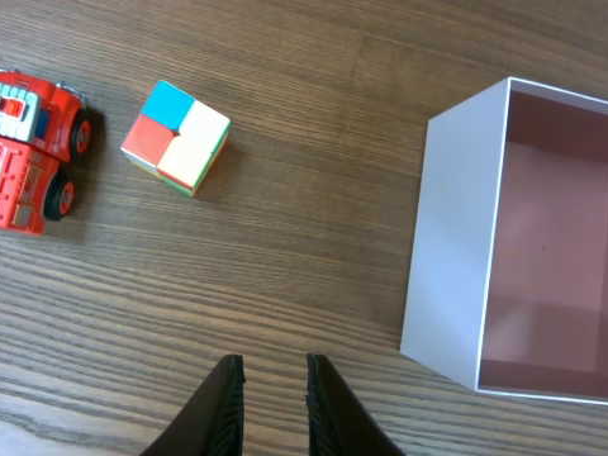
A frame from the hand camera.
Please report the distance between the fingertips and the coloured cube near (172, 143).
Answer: 186 millimetres
